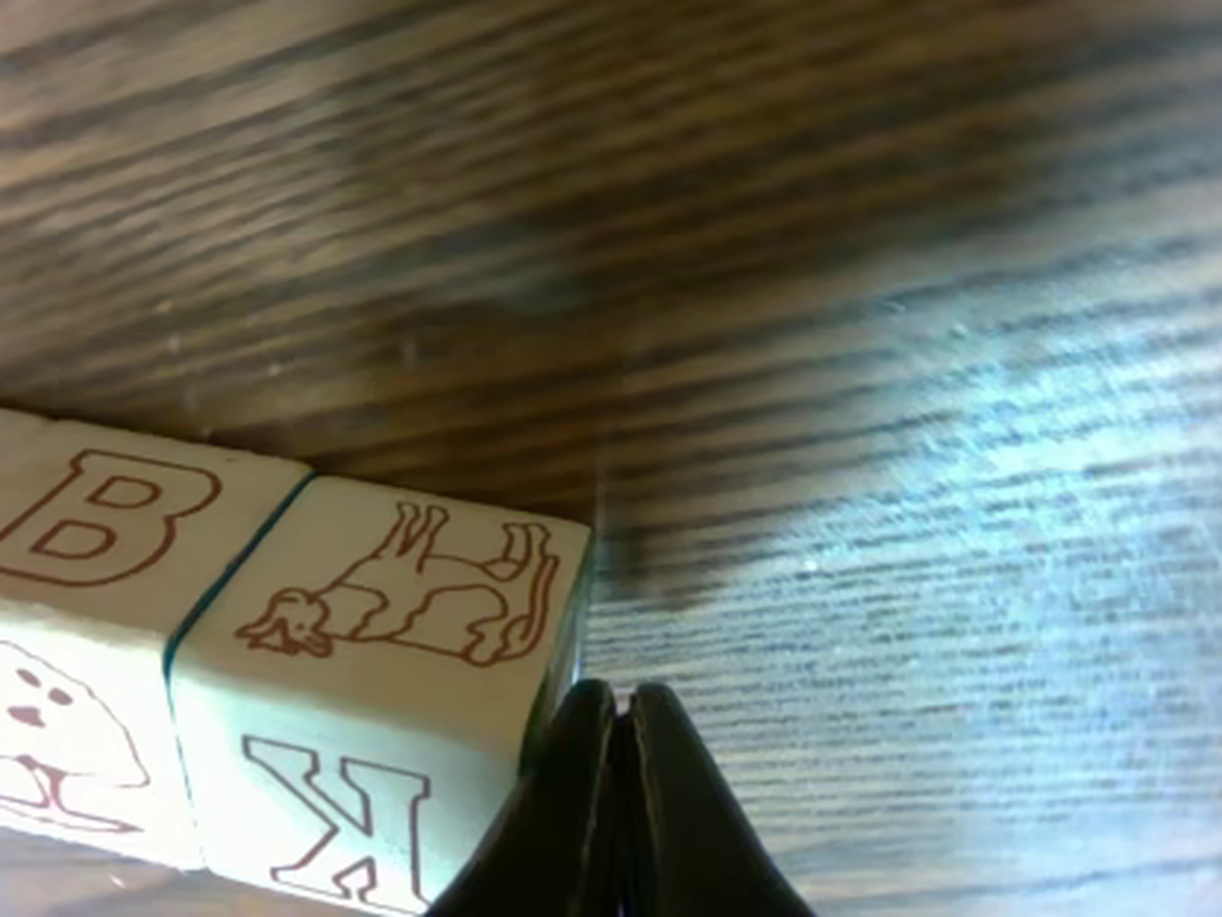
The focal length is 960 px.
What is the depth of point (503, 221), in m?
0.08
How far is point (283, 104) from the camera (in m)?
0.08
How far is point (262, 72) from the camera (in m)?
0.08
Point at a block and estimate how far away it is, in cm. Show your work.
Pixel: (371, 662)
Edges: (178, 661), (530, 728)
Apparent size = √((530 − 178)² + (728 − 661)²) = 358 px
Actual size ≈ 3.0 cm
Distance from the camera = focal length × actual size ÷ apparent size = 960 × 3.0 ÷ 358 = 8.0 cm
